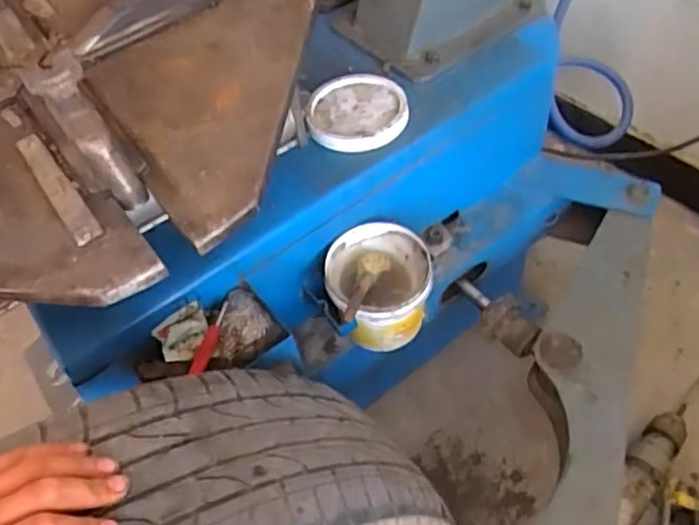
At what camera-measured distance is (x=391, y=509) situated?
0.523 meters

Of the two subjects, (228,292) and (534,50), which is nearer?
(228,292)

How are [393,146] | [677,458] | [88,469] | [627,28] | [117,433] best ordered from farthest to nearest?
[627,28]
[677,458]
[393,146]
[117,433]
[88,469]

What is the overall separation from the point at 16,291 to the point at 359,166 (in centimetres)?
41.2

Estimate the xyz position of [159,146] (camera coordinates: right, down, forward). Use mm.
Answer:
(-155, -95, 540)

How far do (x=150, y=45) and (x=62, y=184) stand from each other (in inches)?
7.50

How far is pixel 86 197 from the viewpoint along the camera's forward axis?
517mm

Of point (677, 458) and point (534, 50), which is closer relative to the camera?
point (534, 50)

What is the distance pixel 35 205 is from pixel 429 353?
2.507ft

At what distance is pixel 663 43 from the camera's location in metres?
1.191

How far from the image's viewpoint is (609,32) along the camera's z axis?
1.228m

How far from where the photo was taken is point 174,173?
1.714 ft

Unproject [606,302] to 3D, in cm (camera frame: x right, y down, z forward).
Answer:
(33.0, 5.1, 84.4)

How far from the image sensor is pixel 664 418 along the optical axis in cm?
103.3

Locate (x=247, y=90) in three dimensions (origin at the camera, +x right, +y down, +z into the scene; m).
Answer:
(-0.088, -0.149, 0.572)

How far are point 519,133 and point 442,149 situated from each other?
154 mm

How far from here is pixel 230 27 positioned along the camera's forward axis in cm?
64.3

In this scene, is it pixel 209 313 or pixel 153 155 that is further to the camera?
pixel 209 313

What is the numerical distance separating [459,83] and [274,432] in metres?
0.521

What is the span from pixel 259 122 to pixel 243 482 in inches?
11.02

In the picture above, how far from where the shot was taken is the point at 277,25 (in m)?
0.626

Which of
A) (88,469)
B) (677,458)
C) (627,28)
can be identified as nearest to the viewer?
(88,469)

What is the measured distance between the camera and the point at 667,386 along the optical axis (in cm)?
109.3
